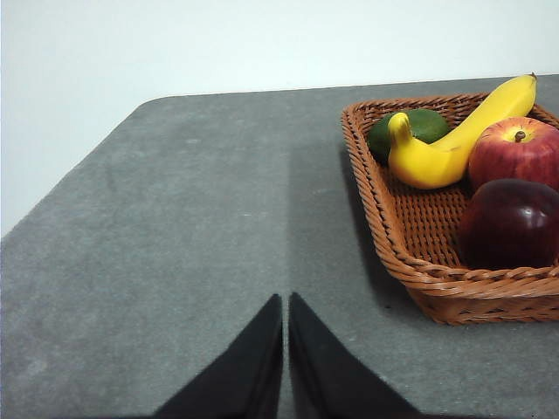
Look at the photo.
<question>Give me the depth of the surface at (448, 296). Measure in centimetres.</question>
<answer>21 cm</answer>
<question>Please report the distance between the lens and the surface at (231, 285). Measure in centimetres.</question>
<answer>29 cm</answer>
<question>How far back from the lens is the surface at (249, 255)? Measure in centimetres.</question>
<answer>32 cm</answer>
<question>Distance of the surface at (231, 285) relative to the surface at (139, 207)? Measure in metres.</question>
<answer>0.16 m</answer>
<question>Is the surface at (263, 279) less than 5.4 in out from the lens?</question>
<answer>No</answer>
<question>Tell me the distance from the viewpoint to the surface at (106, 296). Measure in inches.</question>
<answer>12 in</answer>
